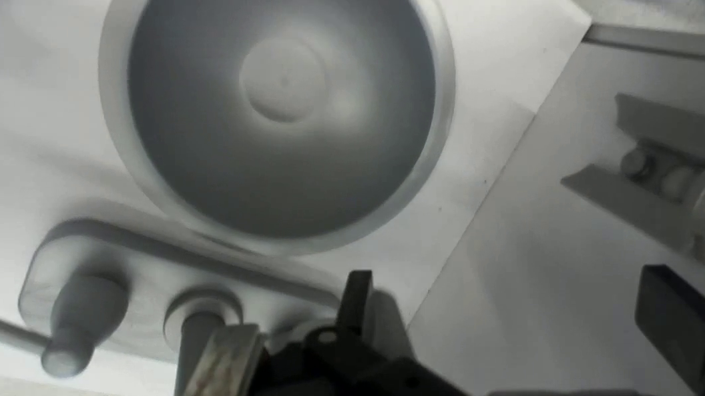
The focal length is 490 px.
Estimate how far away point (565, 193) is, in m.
0.24
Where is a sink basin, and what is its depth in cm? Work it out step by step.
Pixel: (276, 93)
Edges: (107, 124), (449, 124)
Apparent span = 449 − 107 = 342 px
Physical span ≈ 16.5 cm
Distance from the camera = focal length × physical span / apparent span = 490 × 16.5 / 342 = 23.6 cm
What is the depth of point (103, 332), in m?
0.22
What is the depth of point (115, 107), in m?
0.22
